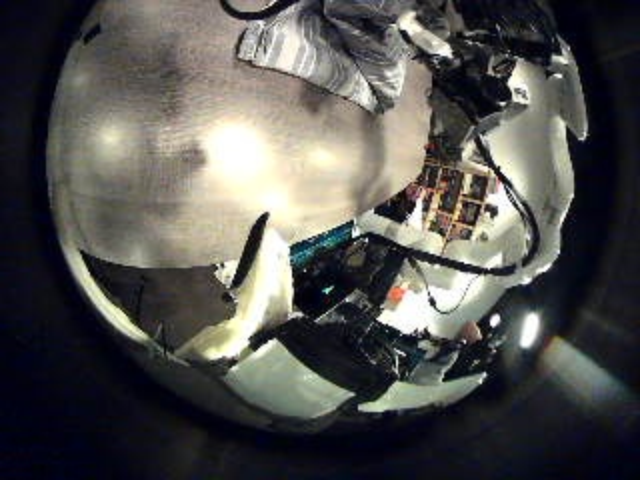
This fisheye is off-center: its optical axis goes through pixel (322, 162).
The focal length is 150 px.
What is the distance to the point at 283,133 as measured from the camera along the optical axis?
0.679 feet

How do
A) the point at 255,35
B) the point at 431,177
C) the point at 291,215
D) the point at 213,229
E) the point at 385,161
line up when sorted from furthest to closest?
the point at 431,177
the point at 385,161
the point at 291,215
the point at 213,229
the point at 255,35

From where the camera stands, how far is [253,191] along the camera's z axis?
191 mm

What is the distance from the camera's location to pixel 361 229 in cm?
54.5

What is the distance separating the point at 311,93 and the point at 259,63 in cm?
9.7

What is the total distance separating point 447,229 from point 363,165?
2.537m

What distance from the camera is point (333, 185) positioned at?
11.79 inches

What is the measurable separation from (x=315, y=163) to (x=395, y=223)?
1.406 ft

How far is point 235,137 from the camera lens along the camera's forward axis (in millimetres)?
164

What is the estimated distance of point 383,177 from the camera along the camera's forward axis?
17.97 inches

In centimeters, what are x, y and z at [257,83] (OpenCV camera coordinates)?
(-8.2, -9.9, 16.7)

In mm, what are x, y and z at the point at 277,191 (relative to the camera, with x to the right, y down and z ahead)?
(-67, 43, 217)

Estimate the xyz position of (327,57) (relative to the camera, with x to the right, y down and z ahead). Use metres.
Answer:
(0.007, -0.154, 0.194)

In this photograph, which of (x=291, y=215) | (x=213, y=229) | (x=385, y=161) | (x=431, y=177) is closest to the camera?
(x=213, y=229)

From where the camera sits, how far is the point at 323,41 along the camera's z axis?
0.622 ft

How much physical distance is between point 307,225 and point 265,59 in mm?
269

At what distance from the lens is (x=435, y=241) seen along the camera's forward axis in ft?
1.220

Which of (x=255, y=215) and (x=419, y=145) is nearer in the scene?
(x=255, y=215)

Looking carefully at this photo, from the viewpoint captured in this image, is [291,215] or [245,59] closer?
[245,59]

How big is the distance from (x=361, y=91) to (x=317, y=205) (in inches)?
9.17

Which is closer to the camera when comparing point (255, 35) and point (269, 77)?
point (255, 35)

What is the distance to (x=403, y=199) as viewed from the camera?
1.766 m

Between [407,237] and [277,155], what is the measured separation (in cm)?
48.5
